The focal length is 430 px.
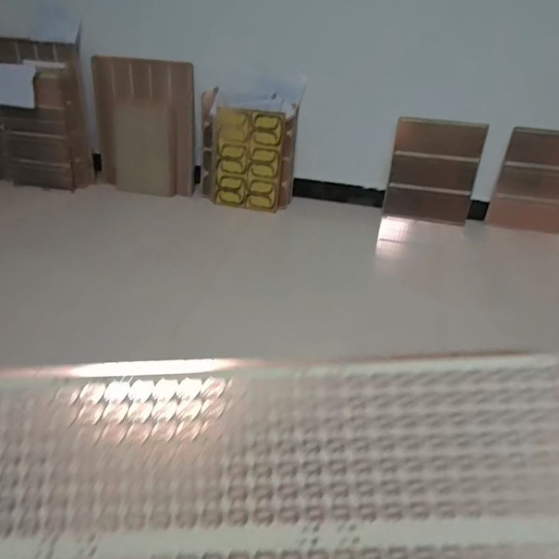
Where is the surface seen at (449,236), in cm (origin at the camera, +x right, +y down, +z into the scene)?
(73.7, -18.7, 186.4)

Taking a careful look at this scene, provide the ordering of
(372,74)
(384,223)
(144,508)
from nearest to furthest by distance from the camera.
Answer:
(144,508), (372,74), (384,223)

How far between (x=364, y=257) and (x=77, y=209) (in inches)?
54.40

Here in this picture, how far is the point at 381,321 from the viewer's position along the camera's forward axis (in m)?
2.03

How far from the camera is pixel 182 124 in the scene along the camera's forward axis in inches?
75.13

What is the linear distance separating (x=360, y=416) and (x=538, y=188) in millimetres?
1797

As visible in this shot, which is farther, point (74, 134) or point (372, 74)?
point (74, 134)

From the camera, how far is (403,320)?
2010 millimetres

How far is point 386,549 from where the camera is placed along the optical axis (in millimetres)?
270

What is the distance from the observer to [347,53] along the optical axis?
66.54 inches

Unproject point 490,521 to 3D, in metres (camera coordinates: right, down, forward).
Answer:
(0.133, 0.153, 0.272)

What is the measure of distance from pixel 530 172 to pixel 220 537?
6.130ft

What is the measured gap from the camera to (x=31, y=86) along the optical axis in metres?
1.81

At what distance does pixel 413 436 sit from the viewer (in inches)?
11.35

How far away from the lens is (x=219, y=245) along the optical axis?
6.374ft

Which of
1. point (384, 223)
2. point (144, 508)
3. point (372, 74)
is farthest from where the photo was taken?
point (384, 223)

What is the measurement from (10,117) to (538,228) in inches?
91.19

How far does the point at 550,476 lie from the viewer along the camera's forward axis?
0.907 feet

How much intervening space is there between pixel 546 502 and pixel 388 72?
5.675ft

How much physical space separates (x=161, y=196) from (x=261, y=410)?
73.68 inches

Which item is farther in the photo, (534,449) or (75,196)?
(75,196)

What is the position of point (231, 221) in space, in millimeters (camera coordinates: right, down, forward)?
(-216, -257, 1925)

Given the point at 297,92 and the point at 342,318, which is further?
the point at 342,318
